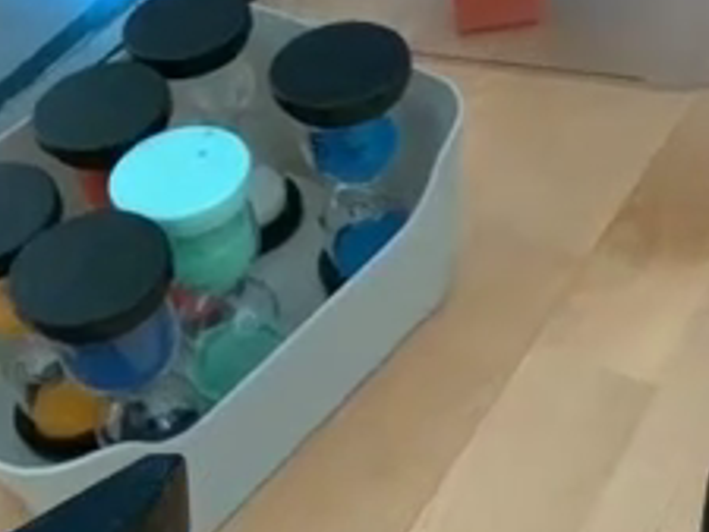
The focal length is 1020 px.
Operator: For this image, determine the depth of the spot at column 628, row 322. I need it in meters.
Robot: 0.376
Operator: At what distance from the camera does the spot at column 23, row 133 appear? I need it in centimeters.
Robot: 36.9
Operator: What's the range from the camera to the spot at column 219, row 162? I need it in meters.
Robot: 0.316
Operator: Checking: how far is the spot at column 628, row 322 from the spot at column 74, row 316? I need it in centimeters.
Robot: 20.4
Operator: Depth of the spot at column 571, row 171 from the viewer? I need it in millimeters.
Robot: 437
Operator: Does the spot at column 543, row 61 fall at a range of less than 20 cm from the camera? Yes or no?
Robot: no
